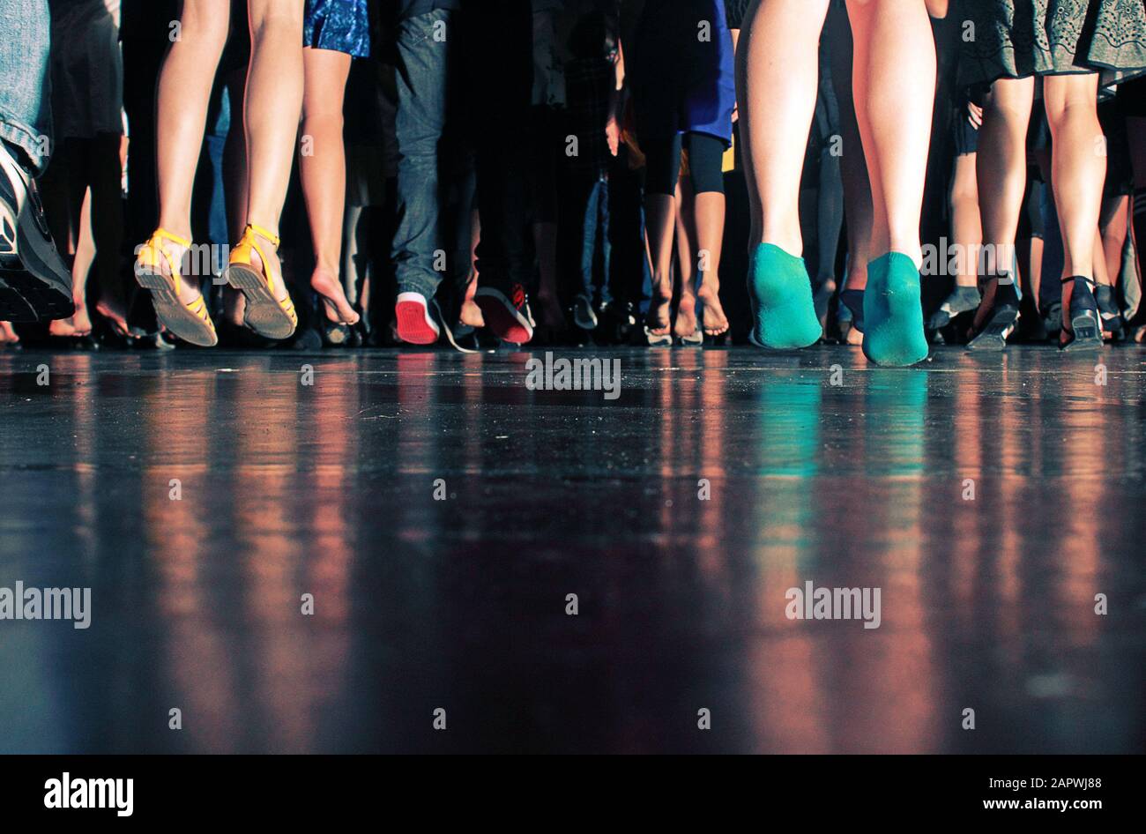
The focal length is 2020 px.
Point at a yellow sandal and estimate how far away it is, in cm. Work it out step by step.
Position in the image: (168, 291)
Edges: (147, 242), (201, 346)
Apparent span = √((201 − 147)² + (346 − 242)²) = 117 px
Physical span ≈ 20.7 cm
Distance = focal length × physical span ÷ apparent span = 2020 × 20.7 ÷ 117 = 357.4 cm
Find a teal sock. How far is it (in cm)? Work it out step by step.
Position in the image: (893, 312)
Edges: (890, 252), (895, 364)
Apparent span = √((895 − 890)² + (364 − 252)²) = 112 px
Physical span ≈ 17.6 cm
Distance = focal length × physical span ÷ apparent span = 2020 × 17.6 ÷ 112 = 317.4 cm
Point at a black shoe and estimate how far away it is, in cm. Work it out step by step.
Position in the image: (1083, 317)
Edges: (1080, 275), (1084, 349)
Apparent span = √((1084 − 1080)² + (349 − 275)²) = 74 px
Physical span ≈ 15.1 cm
Distance = focal length × physical span ÷ apparent span = 2020 × 15.1 ÷ 74 = 412.2 cm
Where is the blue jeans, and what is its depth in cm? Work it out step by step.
Position in the image: (420, 149)
Edges: (416, 291), (425, 14)
Apparent span = √((425 − 416)² + (291 − 14)²) = 277 px
Physical span ≈ 54.8 cm
Distance = focal length × physical span ÷ apparent span = 2020 × 54.8 ÷ 277 = 399.6 cm
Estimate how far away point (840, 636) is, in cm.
174.6
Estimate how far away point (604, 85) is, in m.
5.210
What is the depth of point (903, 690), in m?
1.707
